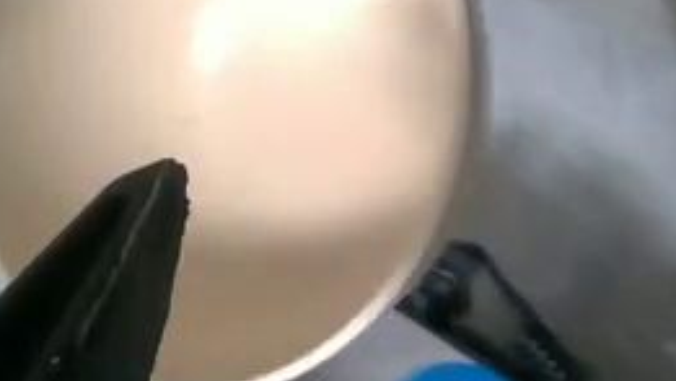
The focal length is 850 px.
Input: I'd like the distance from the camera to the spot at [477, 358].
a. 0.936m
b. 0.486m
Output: b.
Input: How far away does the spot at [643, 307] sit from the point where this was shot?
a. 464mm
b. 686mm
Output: b.
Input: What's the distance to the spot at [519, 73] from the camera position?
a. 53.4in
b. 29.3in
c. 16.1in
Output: b.
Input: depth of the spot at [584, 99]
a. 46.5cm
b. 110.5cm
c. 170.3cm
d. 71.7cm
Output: d.
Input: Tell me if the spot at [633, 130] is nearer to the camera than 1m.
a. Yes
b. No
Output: a.
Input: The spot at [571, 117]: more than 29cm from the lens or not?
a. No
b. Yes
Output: b.
